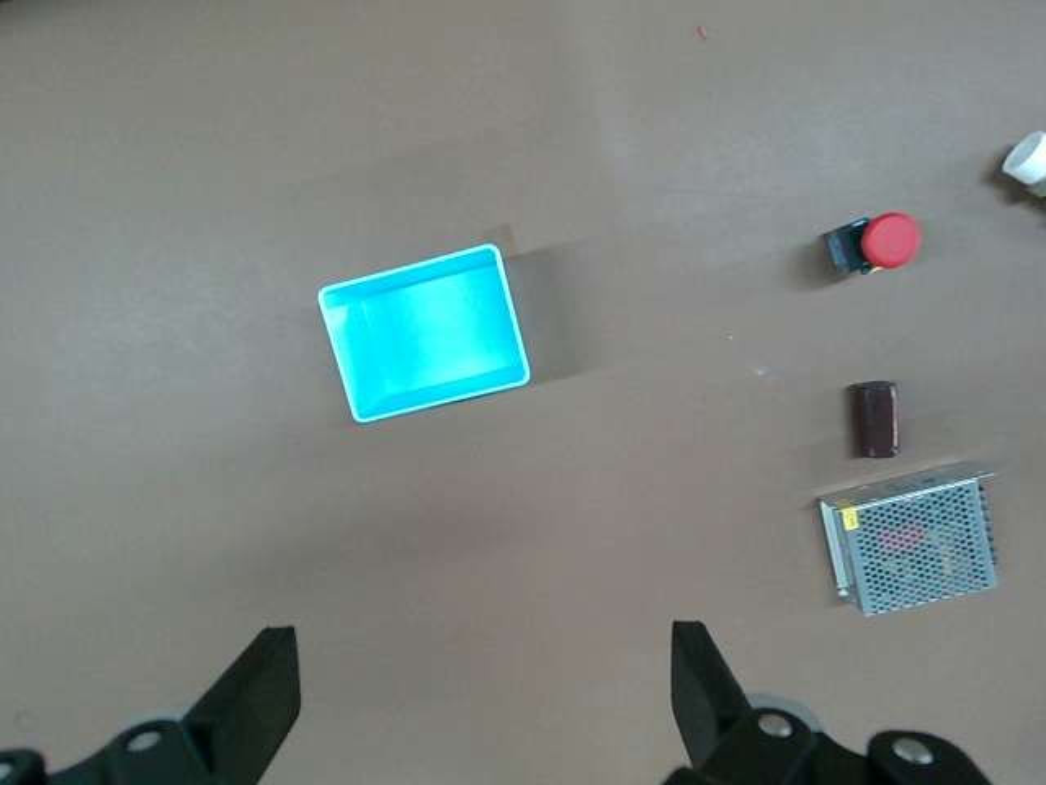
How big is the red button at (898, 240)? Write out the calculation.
True size ≈ 4.0 cm
Opposite edges: (862, 240), (919, 240)
Size in the image = 919 - 862 = 57 px
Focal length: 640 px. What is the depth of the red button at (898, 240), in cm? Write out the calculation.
Distance = focal length * true size / size in the image = 640 * 4.0 / 57 = 44.9 cm
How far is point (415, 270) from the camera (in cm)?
49.0
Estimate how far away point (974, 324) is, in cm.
52.2
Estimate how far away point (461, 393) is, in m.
0.50
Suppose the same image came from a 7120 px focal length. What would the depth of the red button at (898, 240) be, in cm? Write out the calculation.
Distance = focal length * true size / size in the image = 7120 * 4.0 / 57 = 499.6 cm
